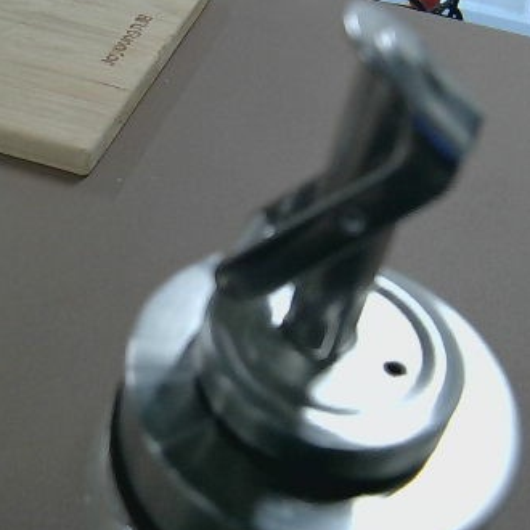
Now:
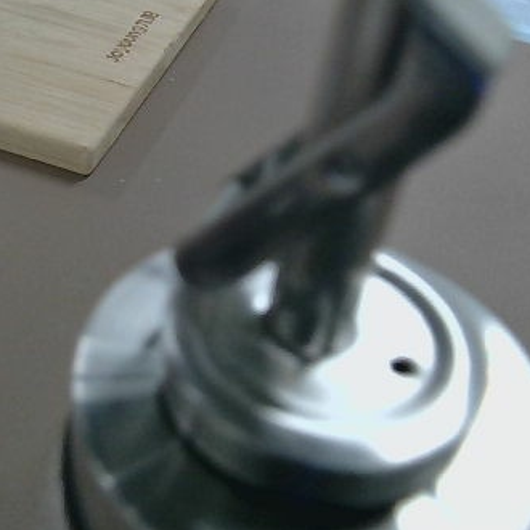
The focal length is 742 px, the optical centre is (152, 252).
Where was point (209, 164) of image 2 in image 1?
[203, 161]
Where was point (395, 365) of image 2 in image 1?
moved
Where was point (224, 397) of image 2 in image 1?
moved
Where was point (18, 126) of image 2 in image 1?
[19, 130]
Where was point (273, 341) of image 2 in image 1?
moved
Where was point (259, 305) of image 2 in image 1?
moved
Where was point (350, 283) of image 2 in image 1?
moved
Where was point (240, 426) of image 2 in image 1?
moved
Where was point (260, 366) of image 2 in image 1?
moved
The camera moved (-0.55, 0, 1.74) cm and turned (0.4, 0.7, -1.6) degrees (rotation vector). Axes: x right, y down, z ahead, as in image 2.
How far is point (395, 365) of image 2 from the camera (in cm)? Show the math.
Same point in image 1: it moved, so can't triangulate
Estimated depth ≈ 12.9 cm
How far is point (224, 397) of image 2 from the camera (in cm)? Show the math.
Same point in image 1: it moved, so can't triangulate
Estimated depth ≈ 12.2 cm
